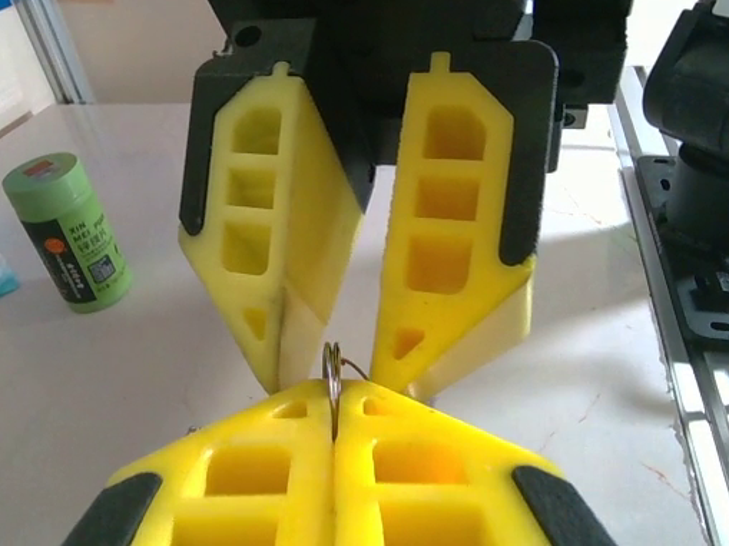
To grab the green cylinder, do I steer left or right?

left

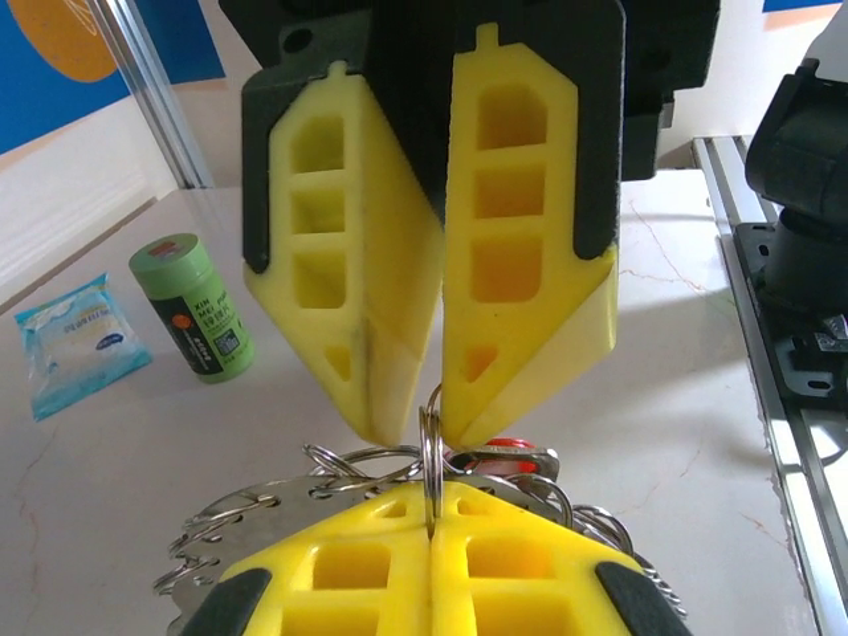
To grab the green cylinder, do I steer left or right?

left

